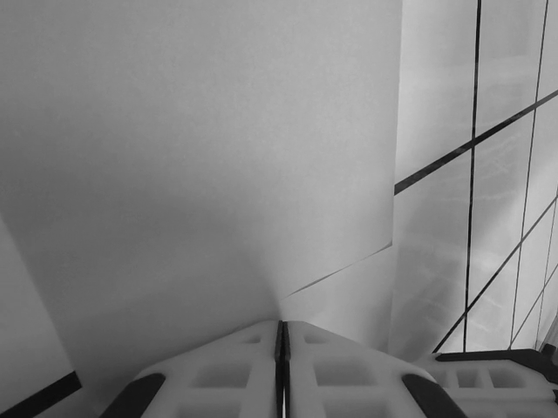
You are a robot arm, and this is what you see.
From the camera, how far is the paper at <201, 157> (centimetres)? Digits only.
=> 7.1
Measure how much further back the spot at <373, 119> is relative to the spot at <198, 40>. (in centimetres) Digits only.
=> 4.2
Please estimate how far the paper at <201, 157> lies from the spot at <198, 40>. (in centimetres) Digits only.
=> 2.2
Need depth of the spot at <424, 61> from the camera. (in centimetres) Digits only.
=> 12.2
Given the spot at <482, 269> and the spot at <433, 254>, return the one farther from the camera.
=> spot at <482, 269>
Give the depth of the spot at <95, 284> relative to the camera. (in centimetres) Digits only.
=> 6.1
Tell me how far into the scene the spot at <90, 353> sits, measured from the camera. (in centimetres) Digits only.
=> 6.3
